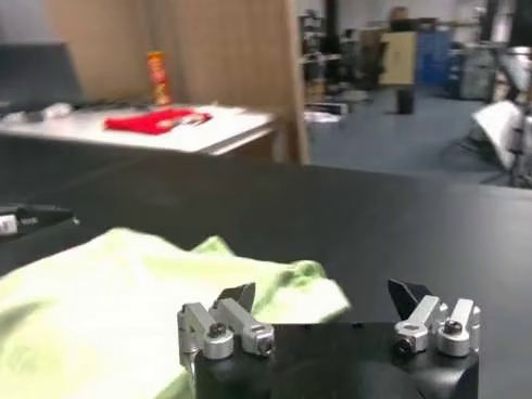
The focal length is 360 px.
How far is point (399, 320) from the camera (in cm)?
29.3
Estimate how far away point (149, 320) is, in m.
0.284
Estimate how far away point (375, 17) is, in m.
6.530
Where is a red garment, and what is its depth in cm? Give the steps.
Position in the image: (155, 124)
Edge pixels: (112, 130), (209, 114)
Apparent span = sqrt((209 - 112)**2 + (130 - 114)**2) = 98 px
True span ~ 28.0 cm
Distance from the camera = focal length * true span / apparent span = 360 * 28.0 / 98 = 102.9 cm
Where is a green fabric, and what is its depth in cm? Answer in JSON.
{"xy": [66, 329], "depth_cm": 26.7}
